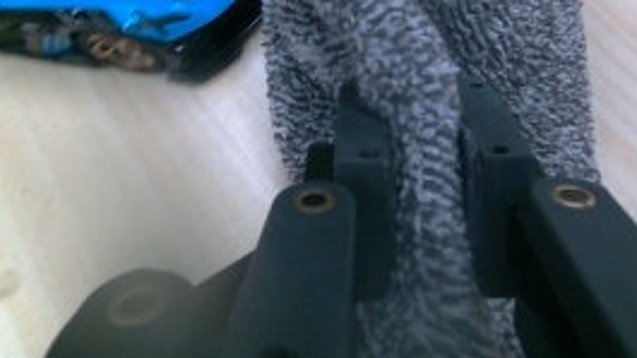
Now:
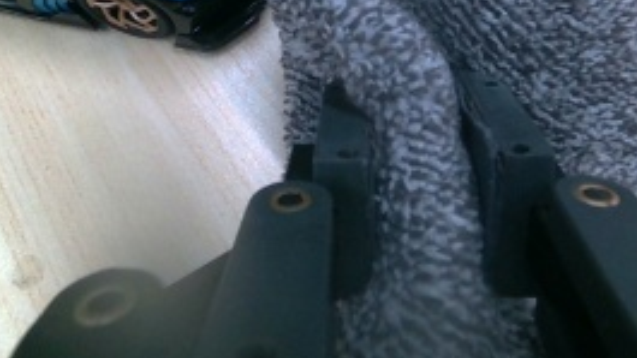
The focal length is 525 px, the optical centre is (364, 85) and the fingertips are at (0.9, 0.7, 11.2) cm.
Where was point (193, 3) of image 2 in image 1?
[182, 43]
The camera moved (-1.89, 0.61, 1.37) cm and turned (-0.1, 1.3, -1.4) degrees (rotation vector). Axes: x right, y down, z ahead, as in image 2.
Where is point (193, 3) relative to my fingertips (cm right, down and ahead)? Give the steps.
In image 1: (182, 43)
Lens distortion: small
Corrected for the turn = (182, 43) rotated by (0.1, -1.3, 1.4) degrees = (170, 37)
Disparity in y = 37 - 3 = 34 px
Pixels from centre = 37 - 85 = -48 px
Depth = (focal length * move down - pixels from centre * move ahead) / disparity = (525 * 0.61 - (-48) * 1.37) / 34 = (320.25 - (-65.76)) / 34 = 386.01 / 34 = 11.4 cm
Right of the camera = (x - centre x) * depth / focal length = (193 - 364) * 11.4 / 525 = -3.7 cm
Down from the camera = (y - centre y) * depth / focal length = (3 - 85) * 11.4 / 525 = -1.8 cm
Offset = (right, down, depth) - fingertips = (-3.7, -1.8, 11.4) - (0.9, 0.7, 11.2) = (-4.6, -2.5, 0.2) cm
Between the fingers? no
